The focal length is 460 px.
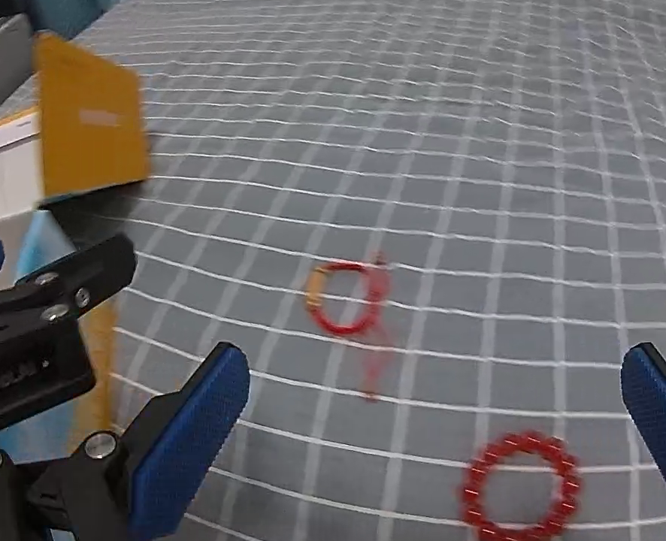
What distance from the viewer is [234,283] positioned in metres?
0.364

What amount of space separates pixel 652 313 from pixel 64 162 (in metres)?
0.452

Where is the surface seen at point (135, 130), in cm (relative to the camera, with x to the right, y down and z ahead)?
(-21.8, -14.0, 45.1)

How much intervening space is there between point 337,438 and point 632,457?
183 mm

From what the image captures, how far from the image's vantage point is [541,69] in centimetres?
52.2

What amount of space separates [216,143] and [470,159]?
0.918 feet

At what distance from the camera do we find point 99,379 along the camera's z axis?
1.019ft

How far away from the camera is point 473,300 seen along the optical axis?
32.1 centimetres

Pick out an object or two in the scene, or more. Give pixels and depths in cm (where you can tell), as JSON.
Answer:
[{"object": "red bead bracelet", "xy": [521, 489]}, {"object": "gold tube", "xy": [315, 288], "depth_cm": 34.9}]

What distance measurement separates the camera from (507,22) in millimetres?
610

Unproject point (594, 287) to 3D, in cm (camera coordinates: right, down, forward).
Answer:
(19.4, 1.6, 30.9)

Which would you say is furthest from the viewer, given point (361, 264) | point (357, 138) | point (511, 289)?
point (357, 138)

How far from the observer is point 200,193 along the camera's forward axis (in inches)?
17.42

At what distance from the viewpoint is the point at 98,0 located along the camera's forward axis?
896mm

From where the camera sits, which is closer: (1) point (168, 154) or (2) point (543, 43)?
(1) point (168, 154)

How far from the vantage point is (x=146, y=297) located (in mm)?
364

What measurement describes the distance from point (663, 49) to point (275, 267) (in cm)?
67.4

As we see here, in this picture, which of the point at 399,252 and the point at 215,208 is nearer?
the point at 399,252
